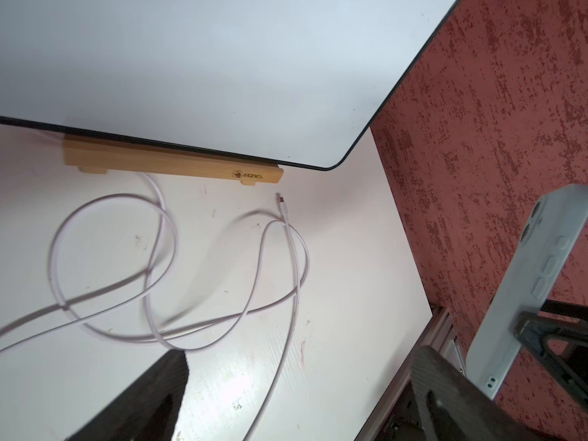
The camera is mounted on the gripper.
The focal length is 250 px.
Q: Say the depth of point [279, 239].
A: 34.4 centimeters.
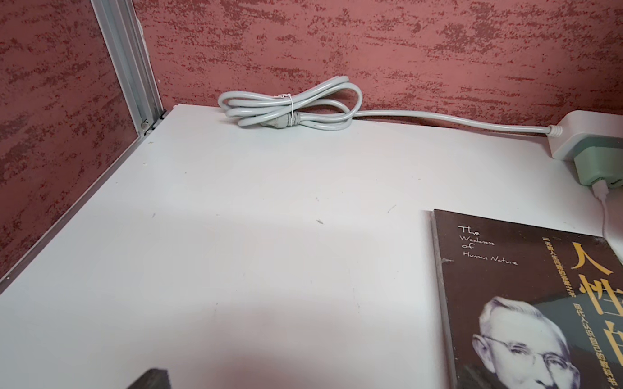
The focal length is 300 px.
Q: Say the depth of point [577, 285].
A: 22.2 centimeters.
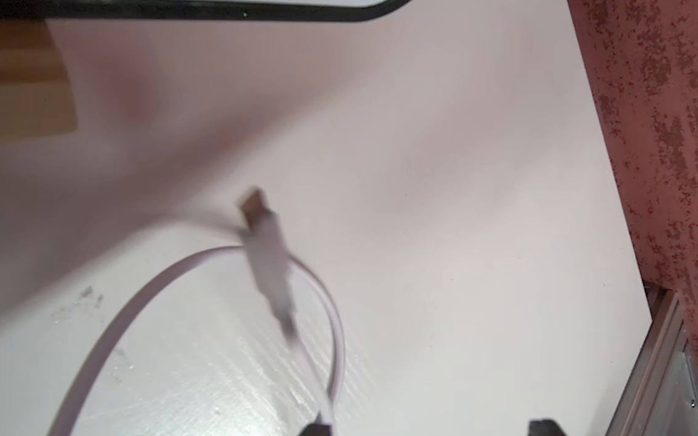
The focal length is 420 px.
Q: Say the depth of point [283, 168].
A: 17.8 centimeters.
